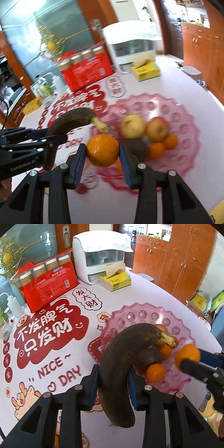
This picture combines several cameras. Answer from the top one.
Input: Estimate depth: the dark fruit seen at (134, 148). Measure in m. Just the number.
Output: 0.221
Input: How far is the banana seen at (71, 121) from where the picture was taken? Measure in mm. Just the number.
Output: 150
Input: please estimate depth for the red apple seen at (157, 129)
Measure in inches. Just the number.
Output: 9.1
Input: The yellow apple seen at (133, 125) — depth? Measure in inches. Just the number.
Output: 9.9
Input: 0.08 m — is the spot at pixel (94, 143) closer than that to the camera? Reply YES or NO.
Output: NO
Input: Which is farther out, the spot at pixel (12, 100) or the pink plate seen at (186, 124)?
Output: spot at pixel (12, 100)
